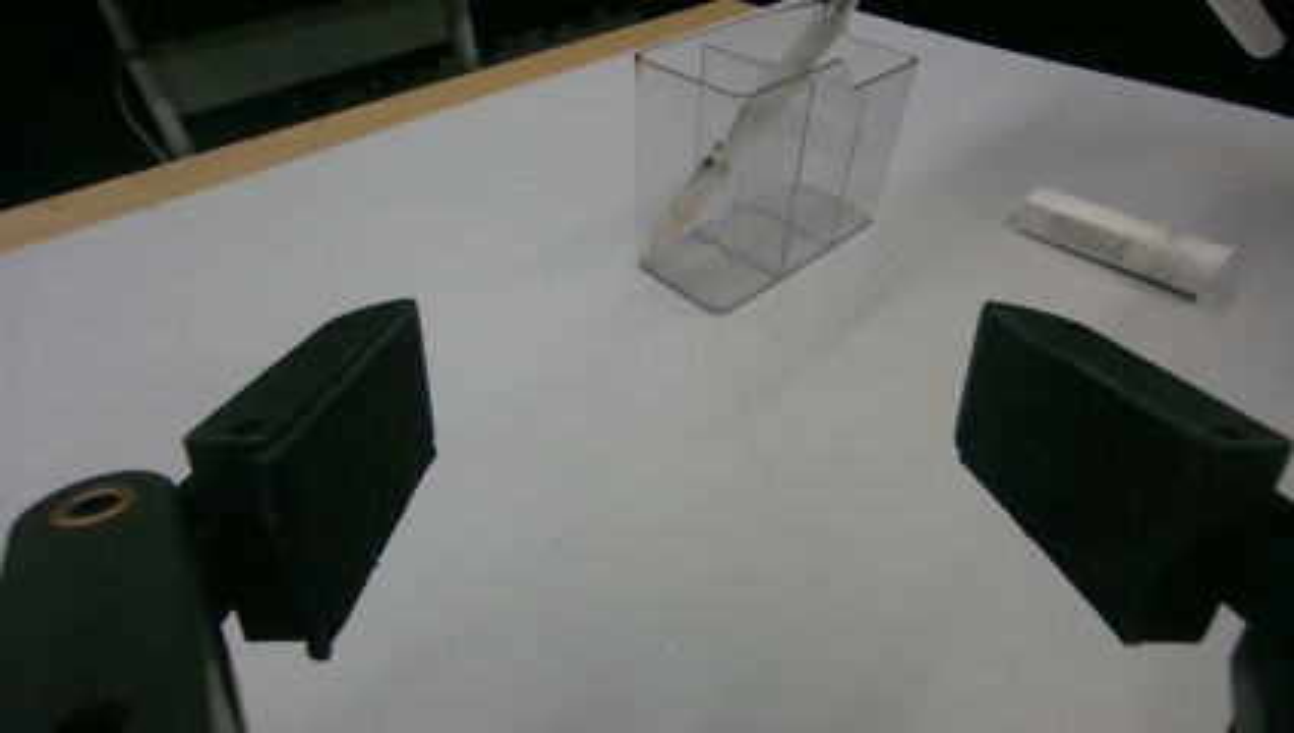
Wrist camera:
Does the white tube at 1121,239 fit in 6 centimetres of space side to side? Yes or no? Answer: Yes
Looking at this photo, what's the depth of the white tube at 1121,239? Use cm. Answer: 32.2 centimetres
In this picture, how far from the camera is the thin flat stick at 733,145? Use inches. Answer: 10.1 inches
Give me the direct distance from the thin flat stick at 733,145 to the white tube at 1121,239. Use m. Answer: 0.210 metres
